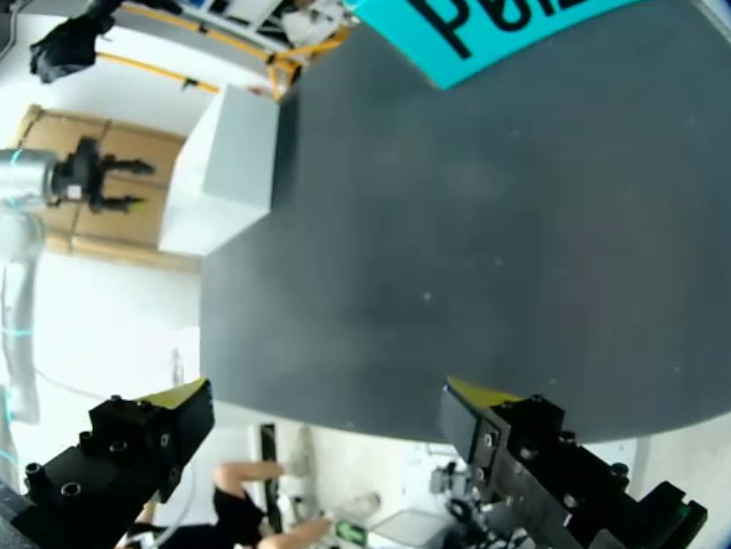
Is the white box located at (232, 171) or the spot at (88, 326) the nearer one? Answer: The white box located at (232, 171)
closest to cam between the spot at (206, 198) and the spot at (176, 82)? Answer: The spot at (206, 198)
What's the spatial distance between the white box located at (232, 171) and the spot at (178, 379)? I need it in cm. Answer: Approx. 125.7 centimetres
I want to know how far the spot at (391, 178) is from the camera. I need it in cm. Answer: Approx. 36.4 centimetres
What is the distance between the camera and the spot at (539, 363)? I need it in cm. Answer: Approx. 22.0 centimetres
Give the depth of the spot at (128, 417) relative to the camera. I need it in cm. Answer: Approx. 5.8 centimetres
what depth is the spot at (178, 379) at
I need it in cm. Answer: Approx. 129.1 centimetres
